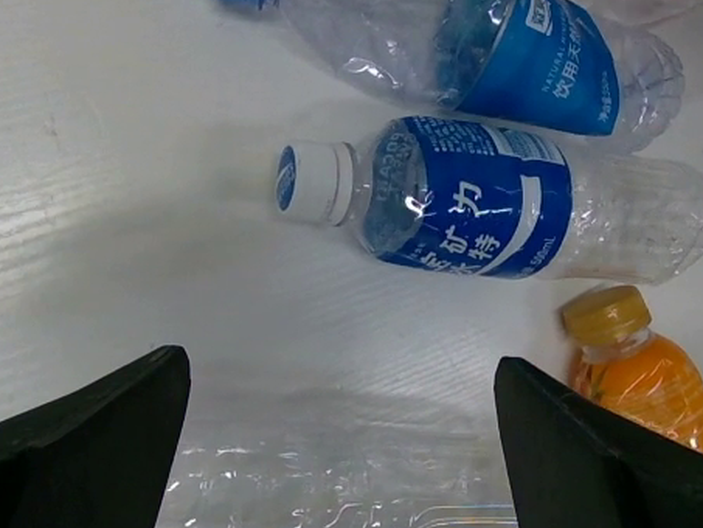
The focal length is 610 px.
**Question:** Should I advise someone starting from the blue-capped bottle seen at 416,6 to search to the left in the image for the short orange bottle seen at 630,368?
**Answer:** No.

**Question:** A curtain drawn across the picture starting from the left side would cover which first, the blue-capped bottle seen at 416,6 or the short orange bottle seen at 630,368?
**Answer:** The blue-capped bottle.

